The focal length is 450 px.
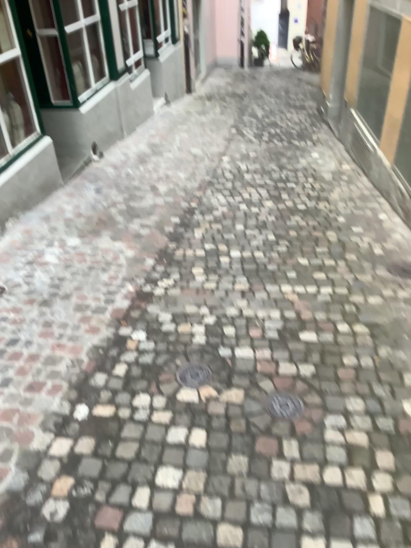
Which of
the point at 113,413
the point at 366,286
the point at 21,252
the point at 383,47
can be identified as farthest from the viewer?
the point at 383,47

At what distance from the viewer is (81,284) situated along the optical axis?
311cm

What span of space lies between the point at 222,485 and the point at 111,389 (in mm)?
776

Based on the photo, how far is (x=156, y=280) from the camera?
10.4ft

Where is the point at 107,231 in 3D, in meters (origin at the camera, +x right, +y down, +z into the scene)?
(-0.84, -0.32, 3.93)

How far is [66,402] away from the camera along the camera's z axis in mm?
2188

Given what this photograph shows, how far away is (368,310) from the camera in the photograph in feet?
9.34

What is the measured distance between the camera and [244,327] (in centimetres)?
269

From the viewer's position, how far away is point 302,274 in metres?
3.24

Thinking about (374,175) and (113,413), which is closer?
(113,413)

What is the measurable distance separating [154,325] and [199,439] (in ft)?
2.95

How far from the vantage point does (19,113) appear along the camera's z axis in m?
4.27

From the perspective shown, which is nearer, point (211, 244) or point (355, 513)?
point (355, 513)

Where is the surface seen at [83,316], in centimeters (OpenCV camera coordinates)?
(-74, 30, 279)

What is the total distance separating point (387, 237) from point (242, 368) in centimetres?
206

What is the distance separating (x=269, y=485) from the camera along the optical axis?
1.74 m

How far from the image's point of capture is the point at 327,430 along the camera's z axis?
6.60 ft

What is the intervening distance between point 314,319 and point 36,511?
1.77 meters

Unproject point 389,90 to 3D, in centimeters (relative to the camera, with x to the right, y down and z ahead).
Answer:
(175, -168, 430)

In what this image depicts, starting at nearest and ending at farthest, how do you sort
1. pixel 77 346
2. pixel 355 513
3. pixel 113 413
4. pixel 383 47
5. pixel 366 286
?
pixel 355 513, pixel 113 413, pixel 77 346, pixel 366 286, pixel 383 47

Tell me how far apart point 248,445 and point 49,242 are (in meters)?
2.40

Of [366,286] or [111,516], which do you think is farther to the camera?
[366,286]

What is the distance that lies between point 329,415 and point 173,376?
790mm
